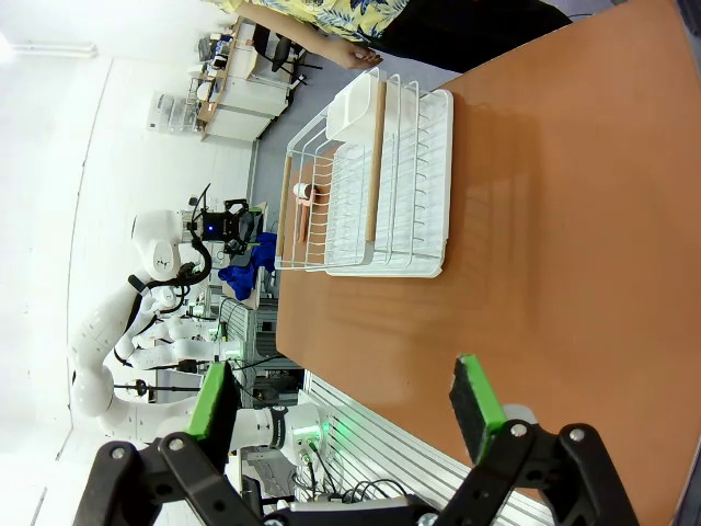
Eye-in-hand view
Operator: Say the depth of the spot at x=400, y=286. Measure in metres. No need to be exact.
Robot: 0.7
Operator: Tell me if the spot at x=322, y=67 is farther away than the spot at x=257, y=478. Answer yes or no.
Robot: yes
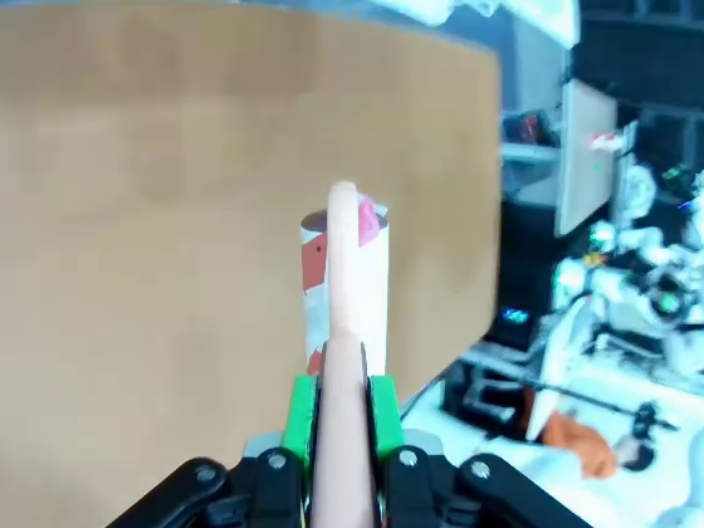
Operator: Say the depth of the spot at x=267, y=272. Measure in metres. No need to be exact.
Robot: 0.5
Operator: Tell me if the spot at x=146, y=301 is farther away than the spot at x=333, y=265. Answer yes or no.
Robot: yes
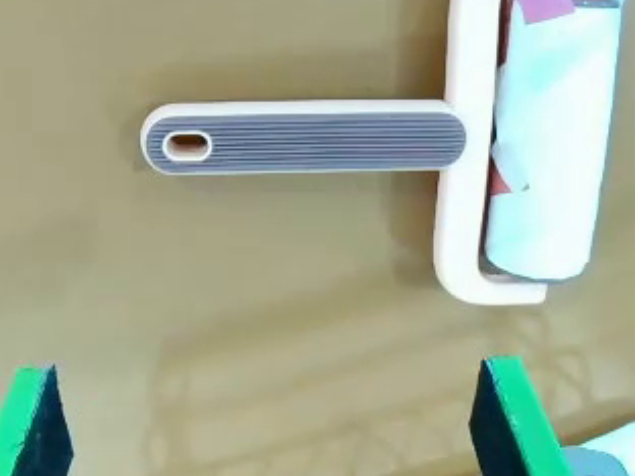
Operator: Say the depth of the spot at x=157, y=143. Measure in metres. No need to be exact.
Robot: 0.2
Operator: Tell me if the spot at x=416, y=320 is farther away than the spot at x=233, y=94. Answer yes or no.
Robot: yes
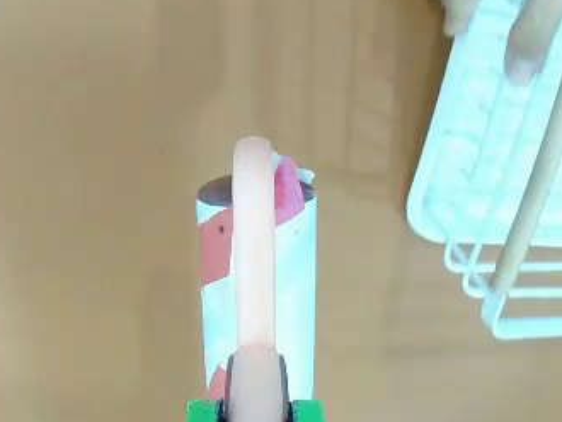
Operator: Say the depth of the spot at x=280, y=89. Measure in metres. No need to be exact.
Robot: 0.4
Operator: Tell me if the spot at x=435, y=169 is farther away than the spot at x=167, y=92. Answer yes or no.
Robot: yes
